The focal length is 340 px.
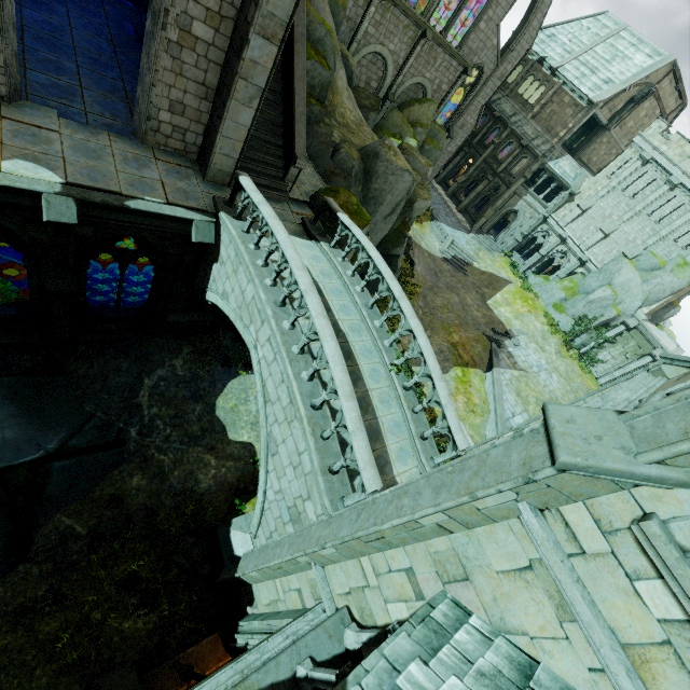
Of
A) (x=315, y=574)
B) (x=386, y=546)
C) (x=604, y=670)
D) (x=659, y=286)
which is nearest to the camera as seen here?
(x=604, y=670)

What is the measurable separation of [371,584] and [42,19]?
1807 centimetres

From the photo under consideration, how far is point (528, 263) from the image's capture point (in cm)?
3891

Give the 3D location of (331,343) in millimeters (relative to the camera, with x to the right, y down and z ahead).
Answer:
(-273, -33, 7000)

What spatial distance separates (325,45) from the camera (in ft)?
50.7

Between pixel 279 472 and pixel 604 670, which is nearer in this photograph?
pixel 604 670

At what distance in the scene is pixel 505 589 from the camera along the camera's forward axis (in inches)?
158

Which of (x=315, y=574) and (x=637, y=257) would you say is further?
(x=637, y=257)

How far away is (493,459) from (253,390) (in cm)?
1226

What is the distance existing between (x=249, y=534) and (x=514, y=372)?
22.9 metres

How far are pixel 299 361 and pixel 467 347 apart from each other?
21.0 metres

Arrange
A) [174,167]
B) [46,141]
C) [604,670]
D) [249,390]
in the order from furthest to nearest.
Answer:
1. [249,390]
2. [174,167]
3. [46,141]
4. [604,670]

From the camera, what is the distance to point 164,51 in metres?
8.62

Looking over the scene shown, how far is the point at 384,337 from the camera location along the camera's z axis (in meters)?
10.0

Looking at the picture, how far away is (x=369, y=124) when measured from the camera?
1009 inches

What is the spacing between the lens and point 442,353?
24.4 m

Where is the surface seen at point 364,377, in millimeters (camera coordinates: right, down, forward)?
(531, 876, 9188)

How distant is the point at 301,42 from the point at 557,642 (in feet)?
52.7

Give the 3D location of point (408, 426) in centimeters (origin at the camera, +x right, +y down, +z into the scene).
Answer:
(167, 215, 912)

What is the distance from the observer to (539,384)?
2734 centimetres

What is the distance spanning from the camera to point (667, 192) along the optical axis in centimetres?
3067

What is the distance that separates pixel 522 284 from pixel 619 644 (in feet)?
128

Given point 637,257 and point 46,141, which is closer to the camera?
point 46,141
